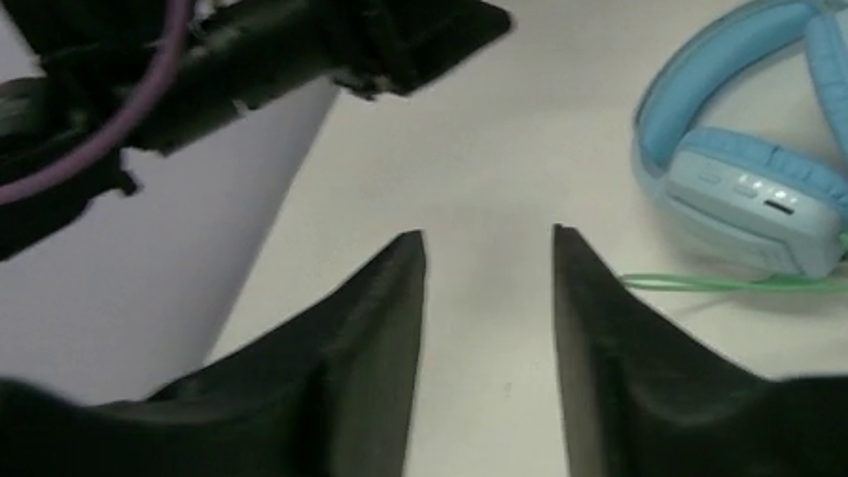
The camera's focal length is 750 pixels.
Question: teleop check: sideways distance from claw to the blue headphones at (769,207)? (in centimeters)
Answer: right: 13.5 cm

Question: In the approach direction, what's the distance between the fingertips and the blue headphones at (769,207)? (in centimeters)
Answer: 13.8 cm

